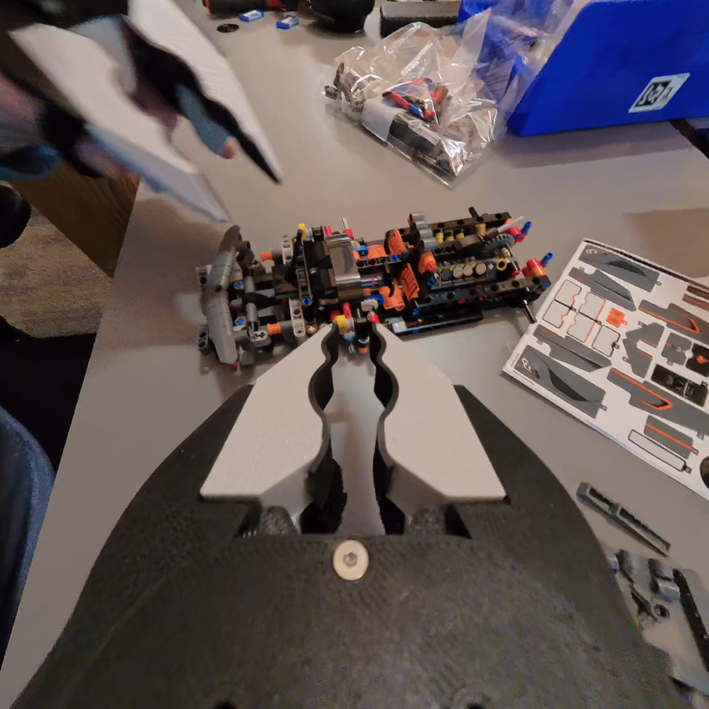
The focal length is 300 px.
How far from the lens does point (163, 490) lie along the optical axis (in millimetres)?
64

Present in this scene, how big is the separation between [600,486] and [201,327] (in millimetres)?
269

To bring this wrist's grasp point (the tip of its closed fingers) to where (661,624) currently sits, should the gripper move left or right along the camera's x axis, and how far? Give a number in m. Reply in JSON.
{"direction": "right", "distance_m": 0.150}

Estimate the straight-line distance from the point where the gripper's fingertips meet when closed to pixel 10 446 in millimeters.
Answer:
302

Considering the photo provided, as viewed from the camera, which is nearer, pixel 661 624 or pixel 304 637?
pixel 304 637

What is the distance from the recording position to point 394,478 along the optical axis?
7.1 cm

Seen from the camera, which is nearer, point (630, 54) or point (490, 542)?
point (490, 542)

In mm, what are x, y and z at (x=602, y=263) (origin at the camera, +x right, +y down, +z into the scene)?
(203, -75, 244)

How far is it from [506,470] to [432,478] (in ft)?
0.058

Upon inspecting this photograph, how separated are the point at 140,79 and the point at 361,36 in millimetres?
435

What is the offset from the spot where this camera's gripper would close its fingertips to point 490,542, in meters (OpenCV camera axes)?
(0.025, 0.050, -0.097)

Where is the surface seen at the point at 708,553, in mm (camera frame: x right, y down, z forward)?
(189, 106, 159)

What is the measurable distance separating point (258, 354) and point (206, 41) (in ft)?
0.576

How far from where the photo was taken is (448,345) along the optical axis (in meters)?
0.215

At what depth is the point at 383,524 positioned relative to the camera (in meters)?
0.166

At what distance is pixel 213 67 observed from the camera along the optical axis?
0.523 ft

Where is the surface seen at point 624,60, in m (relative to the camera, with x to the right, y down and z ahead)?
(0.245, -0.267, 0.270)

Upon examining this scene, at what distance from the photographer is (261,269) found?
8.78 inches

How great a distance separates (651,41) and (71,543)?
22.28 inches

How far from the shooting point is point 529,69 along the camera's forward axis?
10.93 inches

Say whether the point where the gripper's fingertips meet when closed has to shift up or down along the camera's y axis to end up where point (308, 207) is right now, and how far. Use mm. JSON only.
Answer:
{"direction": "up", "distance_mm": 124}

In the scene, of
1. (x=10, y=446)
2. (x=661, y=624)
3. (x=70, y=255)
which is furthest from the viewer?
(x=70, y=255)

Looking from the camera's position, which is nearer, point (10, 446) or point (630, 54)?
point (10, 446)

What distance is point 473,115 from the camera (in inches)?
11.87

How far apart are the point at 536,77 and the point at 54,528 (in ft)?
1.623

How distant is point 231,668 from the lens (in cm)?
3.9

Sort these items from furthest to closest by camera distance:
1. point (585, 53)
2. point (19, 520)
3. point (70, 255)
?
point (70, 255)
point (585, 53)
point (19, 520)
